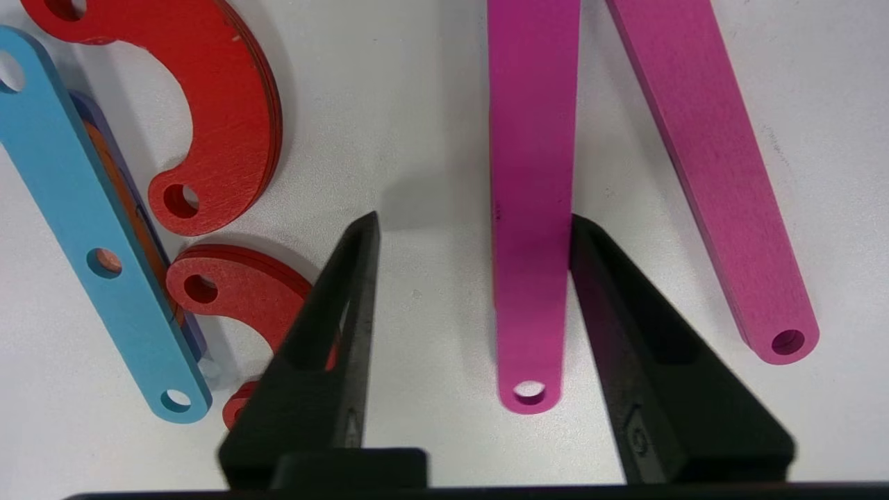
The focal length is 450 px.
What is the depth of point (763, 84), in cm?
11.0
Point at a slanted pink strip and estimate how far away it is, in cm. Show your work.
Pixel: (531, 207)
Edges: (491, 207), (571, 207)
Apparent size = 571 − 491 = 80 px
Real size ≈ 1.9 cm
Depth = focal length × real size ÷ apparent size = 450 × 1.9 ÷ 80 = 10.7 cm
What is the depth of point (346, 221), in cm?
13.0
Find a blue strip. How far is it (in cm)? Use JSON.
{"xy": [90, 230], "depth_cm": 12.1}
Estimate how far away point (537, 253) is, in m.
0.113
